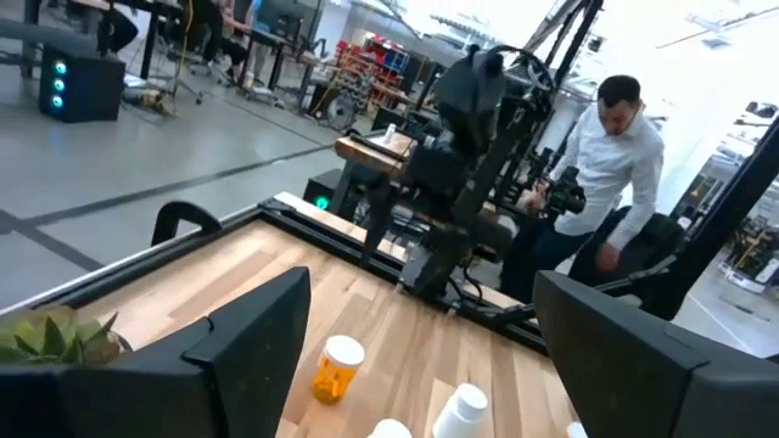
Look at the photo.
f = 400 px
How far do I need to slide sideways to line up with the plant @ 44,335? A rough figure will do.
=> left: 250 millimeters
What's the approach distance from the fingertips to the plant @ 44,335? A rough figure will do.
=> about 128 millimeters
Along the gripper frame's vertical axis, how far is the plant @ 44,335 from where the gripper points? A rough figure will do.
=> down: 109 millimeters
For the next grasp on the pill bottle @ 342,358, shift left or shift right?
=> left
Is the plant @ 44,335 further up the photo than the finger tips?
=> no
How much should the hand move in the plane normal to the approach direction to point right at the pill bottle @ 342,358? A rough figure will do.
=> left: 65 millimeters / down: 232 millimeters
